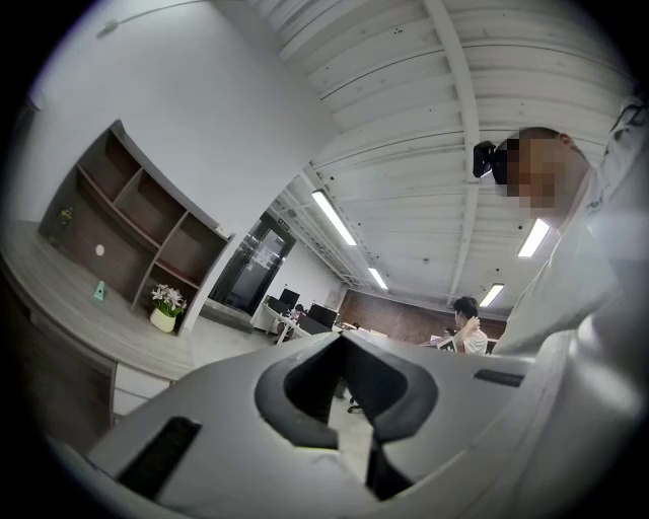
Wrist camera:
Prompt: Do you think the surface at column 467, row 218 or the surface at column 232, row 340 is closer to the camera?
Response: the surface at column 467, row 218

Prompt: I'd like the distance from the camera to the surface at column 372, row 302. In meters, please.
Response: 5.30 metres

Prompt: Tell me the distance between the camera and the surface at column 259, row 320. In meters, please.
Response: 3.70 metres

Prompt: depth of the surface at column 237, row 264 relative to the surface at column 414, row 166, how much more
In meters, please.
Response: 1.69 metres

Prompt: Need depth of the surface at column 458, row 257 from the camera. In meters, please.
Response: 2.06 metres

